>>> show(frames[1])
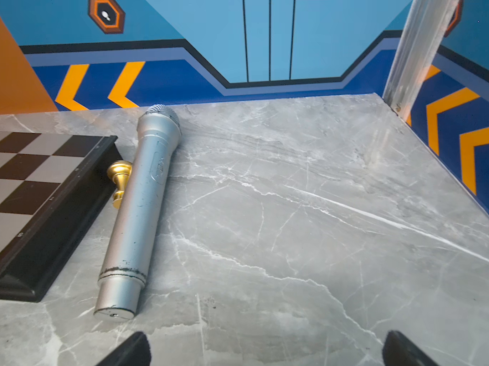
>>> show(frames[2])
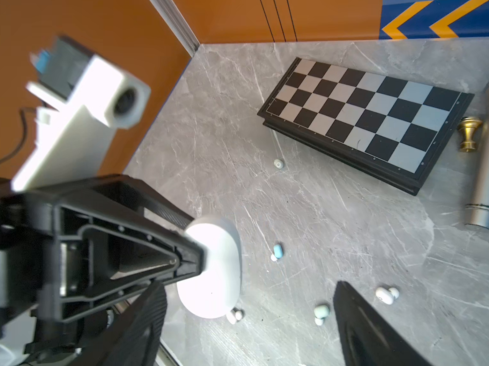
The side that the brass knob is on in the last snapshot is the right.
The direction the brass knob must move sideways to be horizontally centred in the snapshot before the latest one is right.
